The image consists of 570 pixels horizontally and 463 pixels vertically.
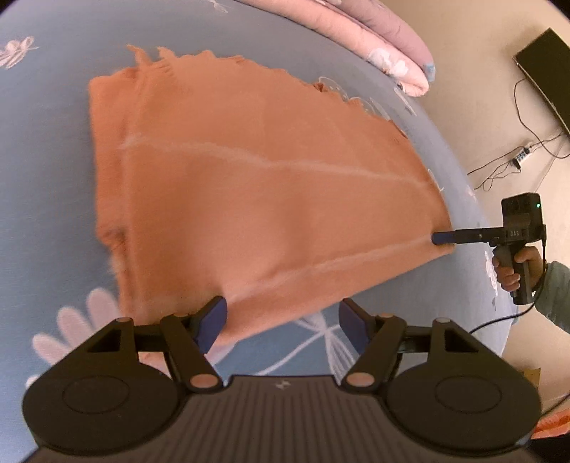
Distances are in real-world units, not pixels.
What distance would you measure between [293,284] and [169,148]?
0.407ft

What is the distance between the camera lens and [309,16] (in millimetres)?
512

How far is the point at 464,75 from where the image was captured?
100.7 cm

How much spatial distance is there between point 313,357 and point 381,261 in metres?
0.122

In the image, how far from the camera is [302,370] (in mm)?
163

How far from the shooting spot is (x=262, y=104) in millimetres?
230

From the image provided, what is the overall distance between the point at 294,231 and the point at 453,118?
1.511 metres

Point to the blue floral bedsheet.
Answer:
[46, 178]

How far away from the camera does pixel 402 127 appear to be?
51.3 cm

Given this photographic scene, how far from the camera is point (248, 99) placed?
8.79 inches

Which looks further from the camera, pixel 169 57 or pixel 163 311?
pixel 169 57

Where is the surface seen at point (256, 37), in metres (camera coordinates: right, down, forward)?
(-0.040, -0.326, 0.340)

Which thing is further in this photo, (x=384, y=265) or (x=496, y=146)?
(x=496, y=146)

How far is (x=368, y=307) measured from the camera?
217 millimetres

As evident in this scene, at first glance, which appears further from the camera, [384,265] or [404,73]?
[404,73]

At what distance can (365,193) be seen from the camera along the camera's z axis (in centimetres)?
26.3

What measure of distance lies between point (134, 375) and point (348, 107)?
0.405 metres

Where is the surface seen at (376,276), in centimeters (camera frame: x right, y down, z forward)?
(8.8, 3.4, 23.6)
